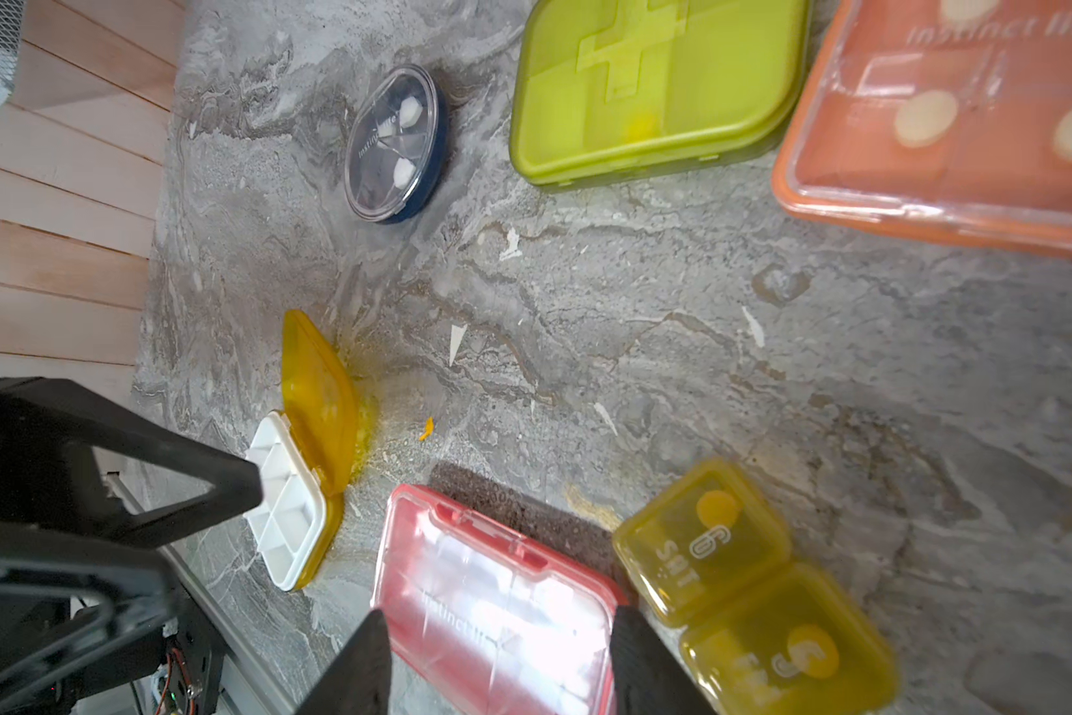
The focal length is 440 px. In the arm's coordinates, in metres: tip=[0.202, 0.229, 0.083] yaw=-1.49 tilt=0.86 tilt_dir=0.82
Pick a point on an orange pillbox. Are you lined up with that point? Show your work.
Orange pillbox: pixel (968, 121)
Where the gripper would land if lowered straight down: (638, 565)
Gap right in the picture ~ 0.088 m
Gap up in the picture ~ 0.105 m
Picture right, in the arm's axes = (cos(yaw), sin(yaw)) = (cos(-1.49), sin(-1.49)) = (0.081, -0.997)
Picture up, in the arm's axes = (-sin(yaw), cos(yaw)) = (0.997, 0.081)
Move = gap right * picture right + gap up * picture up = 0.088 * (0.081, -0.997) + 0.105 * (0.997, 0.081) = (0.112, -0.079) m
Goal = tip + move = (0.202, 0.229) + (0.112, -0.079) = (0.314, 0.150) m
Length of the move = sqrt(0.112**2 + (-0.079)**2) = 0.137 m
Lined up (within 0.02 m)? 0.137 >= 0.02, so no
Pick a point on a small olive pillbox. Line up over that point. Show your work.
Small olive pillbox: pixel (751, 609)
Where the gripper would land if lowered straight down: (638, 565)
Gap right in the picture ~ 0.039 m
Gap up in the picture ~ 0.001 m
Picture right, in the arm's axes = (cos(yaw), sin(yaw)) = (cos(-1.49), sin(-1.49)) = (0.081, -0.997)
Picture up, in the arm's axes = (-sin(yaw), cos(yaw)) = (0.997, 0.081)
Move = gap right * picture right + gap up * picture up = 0.039 * (0.081, -0.997) + 0.001 * (0.997, 0.081) = (0.004, -0.039) m
Goal = tip + move = (0.202, 0.229) + (0.004, -0.039) = (0.206, 0.190) m
Length of the move = sqrt(0.004**2 + (-0.039)**2) = 0.039 m
Lined up to begin with (within 0.02 m)? 0.039 >= 0.02, so no
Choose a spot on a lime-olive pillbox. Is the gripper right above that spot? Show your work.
Lime-olive pillbox: pixel (649, 88)
Where the gripper would land if lowered straight down: (638, 565)
Gap right in the picture ~ 0.019 m
Gap up in the picture ~ 0.144 m
Picture right, in the arm's axes = (cos(yaw), sin(yaw)) = (cos(-1.49), sin(-1.49)) = (0.081, -0.997)
Picture up, in the arm's axes = (-sin(yaw), cos(yaw)) = (0.997, 0.081)
Move = gap right * picture right + gap up * picture up = 0.019 * (0.081, -0.997) + 0.144 * (0.997, 0.081) = (0.145, -0.007) m
Goal = tip + move = (0.202, 0.229) + (0.145, -0.007) = (0.347, 0.222) m
Length of the move = sqrt(0.145**2 + (-0.007)**2) = 0.145 m
Lined up (within 0.02 m)? 0.145 >= 0.02, so no
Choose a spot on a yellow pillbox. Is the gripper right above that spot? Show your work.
Yellow pillbox: pixel (318, 399)
Where the gripper would land if lowered straight down: (638, 565)
Gap right in the picture ~ -0.188 m
Gap up in the picture ~ 0.063 m
Picture right, in the arm's axes = (cos(yaw), sin(yaw)) = (cos(-1.49), sin(-1.49)) = (0.081, -0.997)
Picture up, in the arm's axes = (-sin(yaw), cos(yaw)) = (0.997, 0.081)
Move = gap right * picture right + gap up * picture up = -0.188 * (0.081, -0.997) + 0.063 * (0.997, 0.081) = (0.048, 0.193) m
Goal = tip + move = (0.202, 0.229) + (0.048, 0.193) = (0.250, 0.422) m
Length of the move = sqrt(0.048**2 + 0.193**2) = 0.199 m
Lined up (within 0.02 m)? 0.199 >= 0.02, so no
